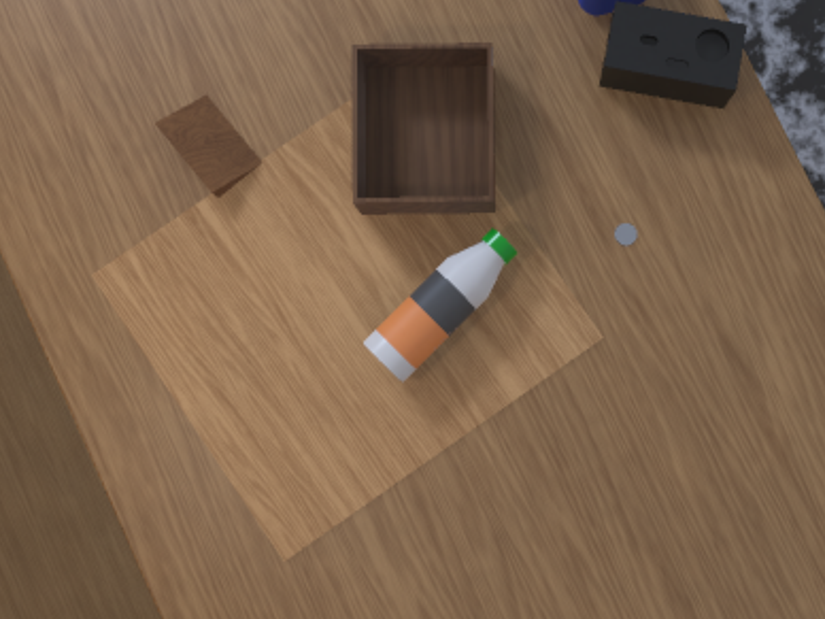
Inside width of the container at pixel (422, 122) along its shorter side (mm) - 105 mm
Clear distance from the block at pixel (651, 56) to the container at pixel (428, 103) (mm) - 89 mm
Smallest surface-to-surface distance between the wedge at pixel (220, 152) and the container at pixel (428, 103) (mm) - 83 mm
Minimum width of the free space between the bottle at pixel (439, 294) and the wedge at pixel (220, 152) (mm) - 174 mm
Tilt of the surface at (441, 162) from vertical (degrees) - 90°
